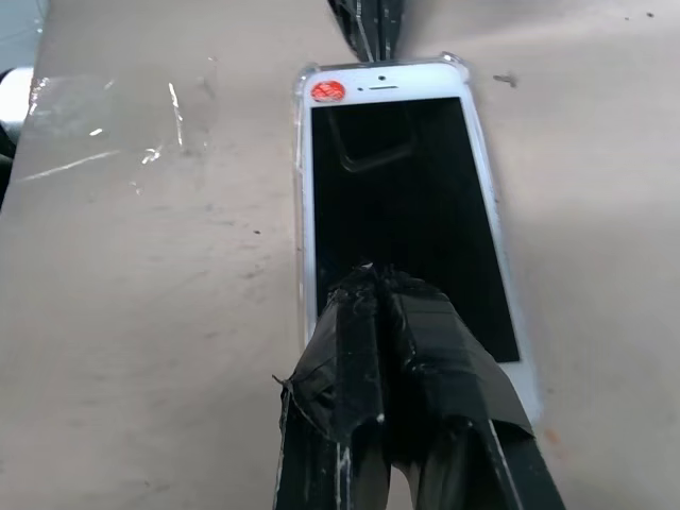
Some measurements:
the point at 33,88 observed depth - 15.7cm.
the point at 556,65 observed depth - 15.1cm.
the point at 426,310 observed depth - 7.2cm.
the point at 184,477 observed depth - 10.7cm.
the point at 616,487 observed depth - 10.2cm.
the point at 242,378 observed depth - 11.6cm.
